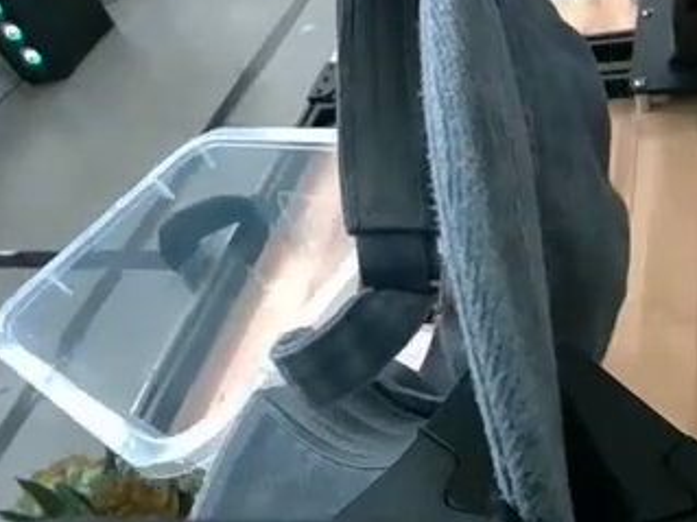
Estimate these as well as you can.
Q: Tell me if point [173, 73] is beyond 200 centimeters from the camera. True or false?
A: True
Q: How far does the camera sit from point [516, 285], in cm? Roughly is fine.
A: 8 centimeters
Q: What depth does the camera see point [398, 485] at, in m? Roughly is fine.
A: 0.06 meters
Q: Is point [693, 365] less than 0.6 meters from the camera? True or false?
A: True
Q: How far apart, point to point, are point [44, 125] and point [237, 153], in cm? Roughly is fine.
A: 310 centimeters
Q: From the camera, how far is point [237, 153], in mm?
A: 458 millimeters
